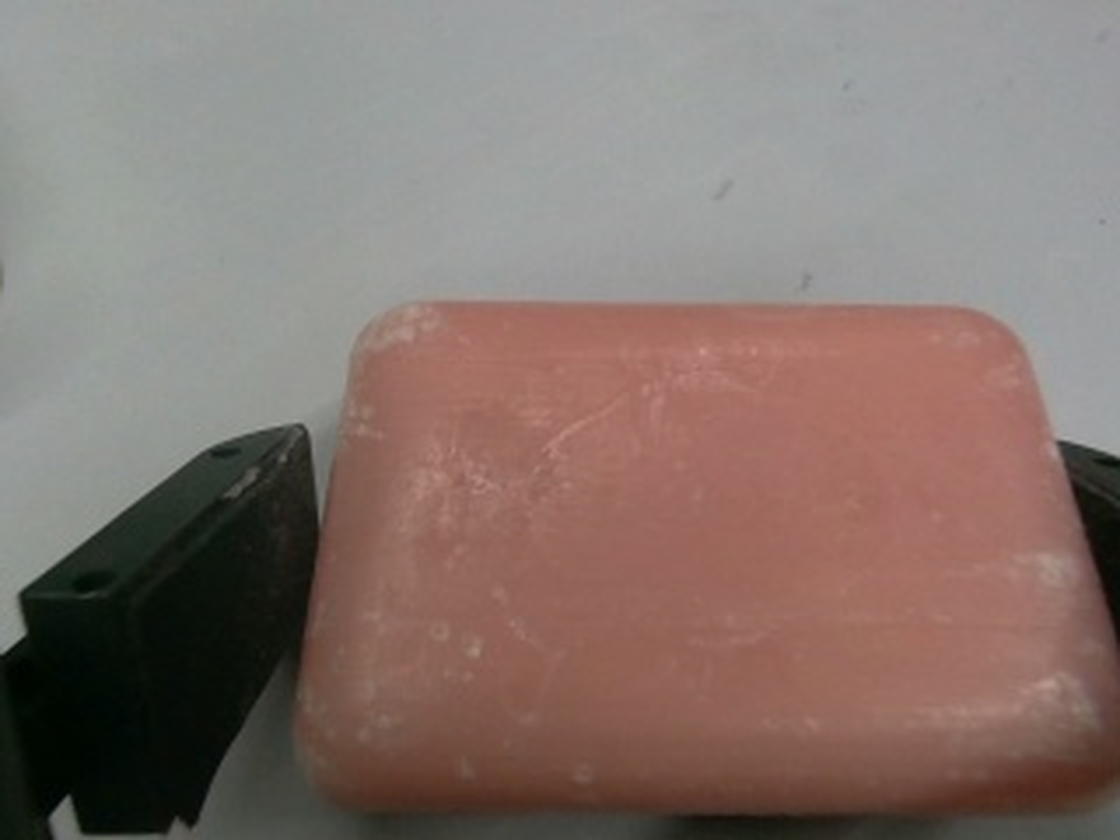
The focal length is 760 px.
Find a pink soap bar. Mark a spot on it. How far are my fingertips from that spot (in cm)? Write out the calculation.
Where the fingertips would meet: at (643, 463), depth ≈ 11.2 cm
Pink soap bar: at (708, 561), depth ≈ 6.6 cm
Ahead = object depth − fingertip depth = 6.6 − 11.2 = -4.6 cm
Right of the fingertips ≈ 0.1 cm
Down from the fingertips ≈ 0.6 cm
Distance = √(ahead² + right² + down²) = √((-4.6)² + 0.1² + 0.6²) = 4.6 cm
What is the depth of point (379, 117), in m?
0.135
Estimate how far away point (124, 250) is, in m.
0.121
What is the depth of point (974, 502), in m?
0.069
